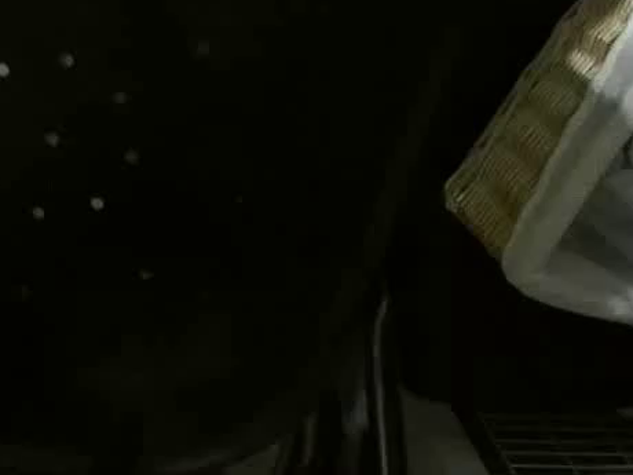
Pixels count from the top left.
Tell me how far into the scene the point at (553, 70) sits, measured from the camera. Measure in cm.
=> 84.8 cm
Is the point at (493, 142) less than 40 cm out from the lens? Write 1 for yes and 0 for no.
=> 0
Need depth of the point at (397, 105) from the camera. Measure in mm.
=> 549 mm
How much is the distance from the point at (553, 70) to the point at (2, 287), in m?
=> 0.495 m
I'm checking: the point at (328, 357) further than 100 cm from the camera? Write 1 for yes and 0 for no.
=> 0
